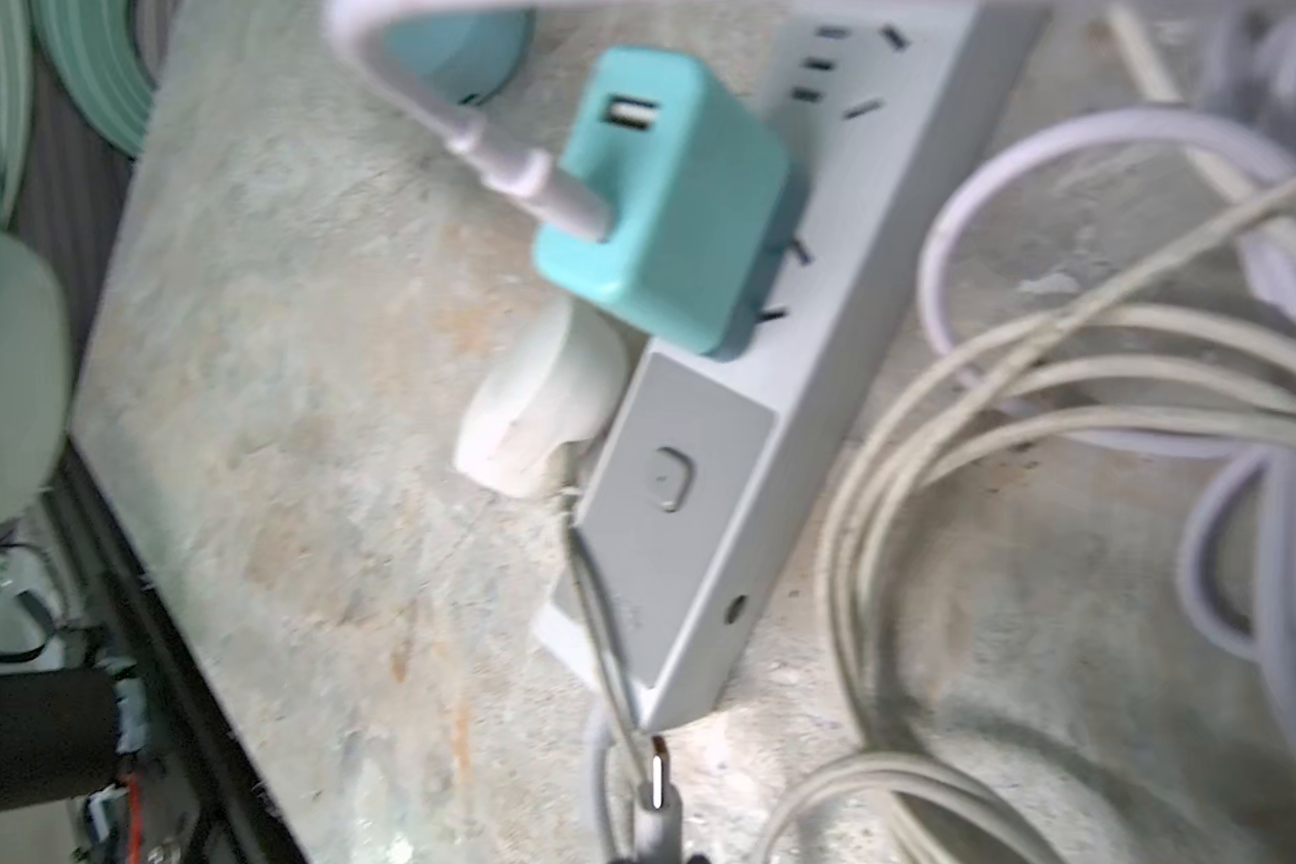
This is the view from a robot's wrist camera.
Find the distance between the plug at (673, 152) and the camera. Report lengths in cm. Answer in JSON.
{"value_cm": 11.4}
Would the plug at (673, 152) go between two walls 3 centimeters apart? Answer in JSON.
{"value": false}
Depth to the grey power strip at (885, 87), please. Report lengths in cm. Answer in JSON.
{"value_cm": 13.9}
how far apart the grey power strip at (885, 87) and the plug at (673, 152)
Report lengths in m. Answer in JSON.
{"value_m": 0.056}
